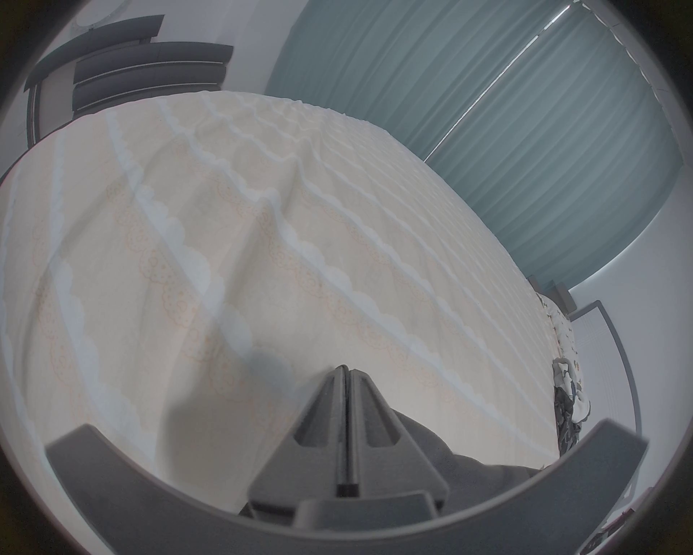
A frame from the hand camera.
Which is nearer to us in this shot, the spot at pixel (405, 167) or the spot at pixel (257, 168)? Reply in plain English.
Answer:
Measured from the camera, the closer of the spot at pixel (405, 167) and the spot at pixel (257, 168) is the spot at pixel (257, 168).
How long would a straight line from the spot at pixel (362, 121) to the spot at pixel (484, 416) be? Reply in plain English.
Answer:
The distance of the spot at pixel (362, 121) from the spot at pixel (484, 416) is about 108.2 cm.
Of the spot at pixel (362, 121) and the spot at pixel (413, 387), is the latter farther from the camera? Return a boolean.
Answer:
False
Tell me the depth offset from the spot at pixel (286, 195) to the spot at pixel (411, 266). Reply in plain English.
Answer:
The extra depth of the spot at pixel (411, 266) over the spot at pixel (286, 195) is 5.8 cm.
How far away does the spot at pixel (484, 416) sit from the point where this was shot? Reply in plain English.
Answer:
The image puts the spot at pixel (484, 416) at a depth of 14.6 cm.
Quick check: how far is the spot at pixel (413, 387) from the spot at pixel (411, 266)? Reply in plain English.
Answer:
The estimated distance from the spot at pixel (411, 266) to the spot at pixel (413, 387) is 13.1 cm.
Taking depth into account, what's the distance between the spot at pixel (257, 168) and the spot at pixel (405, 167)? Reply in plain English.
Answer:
Measured in 3D, the distance from the spot at pixel (257, 168) to the spot at pixel (405, 167) is 49.4 cm.
